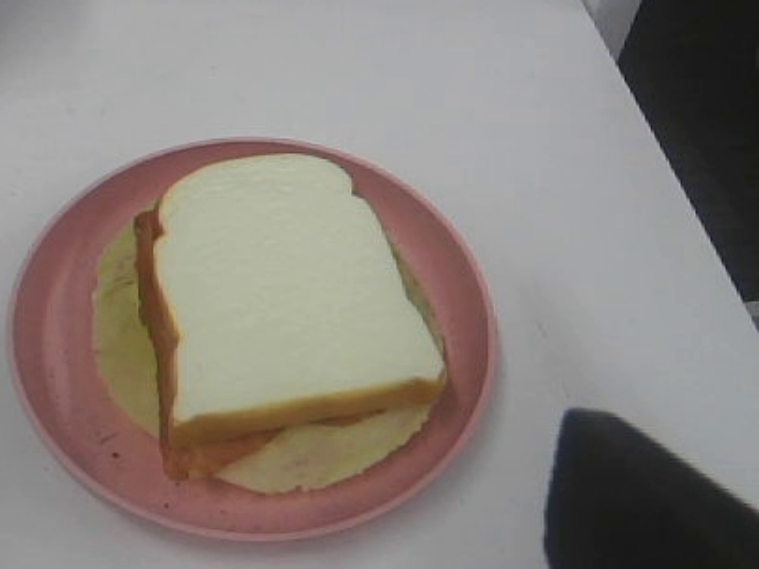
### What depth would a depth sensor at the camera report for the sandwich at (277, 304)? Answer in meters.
0.373

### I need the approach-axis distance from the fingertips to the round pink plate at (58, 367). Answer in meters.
0.252

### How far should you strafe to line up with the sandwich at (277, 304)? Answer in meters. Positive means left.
-0.009

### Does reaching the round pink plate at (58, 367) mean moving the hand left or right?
left

